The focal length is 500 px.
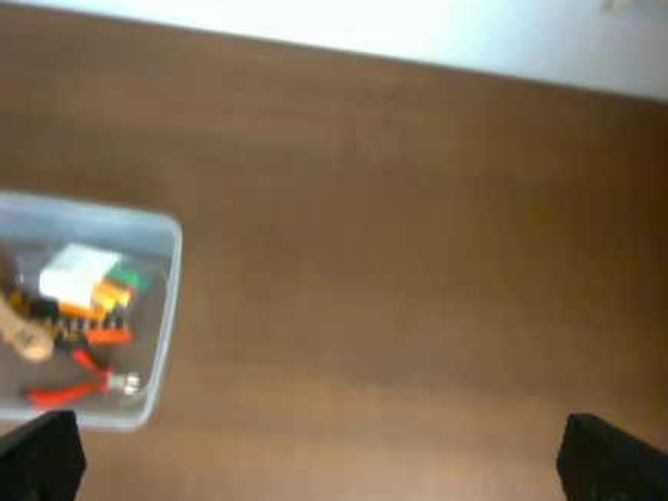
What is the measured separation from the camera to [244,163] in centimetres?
59.0

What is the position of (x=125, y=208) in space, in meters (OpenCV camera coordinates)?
(-0.234, -0.047, 0.548)

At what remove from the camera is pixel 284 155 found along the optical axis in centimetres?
60.2

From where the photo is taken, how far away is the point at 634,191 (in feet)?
2.205

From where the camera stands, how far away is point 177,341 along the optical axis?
20.20 inches

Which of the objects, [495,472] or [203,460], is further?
[495,472]

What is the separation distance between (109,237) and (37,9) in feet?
1.167

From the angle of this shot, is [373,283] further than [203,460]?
Yes

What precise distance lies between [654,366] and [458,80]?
16.97 inches

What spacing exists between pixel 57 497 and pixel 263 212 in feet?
1.633

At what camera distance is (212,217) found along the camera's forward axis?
1.845 feet

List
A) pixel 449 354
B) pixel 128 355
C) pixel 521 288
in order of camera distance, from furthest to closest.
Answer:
pixel 521 288
pixel 449 354
pixel 128 355

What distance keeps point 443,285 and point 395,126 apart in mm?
212

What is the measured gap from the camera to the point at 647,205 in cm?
66.8

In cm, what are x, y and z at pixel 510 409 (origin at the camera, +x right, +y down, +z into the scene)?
(19.3, 17.5, 55.1)

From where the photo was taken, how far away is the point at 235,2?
1.904ft

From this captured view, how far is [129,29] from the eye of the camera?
0.621 meters

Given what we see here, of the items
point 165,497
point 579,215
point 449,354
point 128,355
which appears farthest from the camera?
point 579,215

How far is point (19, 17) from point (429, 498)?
0.735m

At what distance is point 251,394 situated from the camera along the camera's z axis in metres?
0.510

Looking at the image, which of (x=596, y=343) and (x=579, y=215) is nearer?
(x=596, y=343)

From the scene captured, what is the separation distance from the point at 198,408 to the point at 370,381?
18.1 cm

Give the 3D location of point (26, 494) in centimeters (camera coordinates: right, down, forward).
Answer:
(-4.9, 3.9, 7.7)
